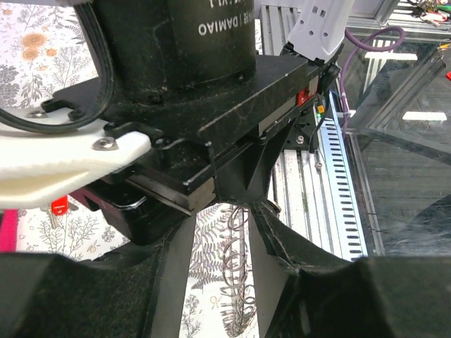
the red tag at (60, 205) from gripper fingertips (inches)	13.7
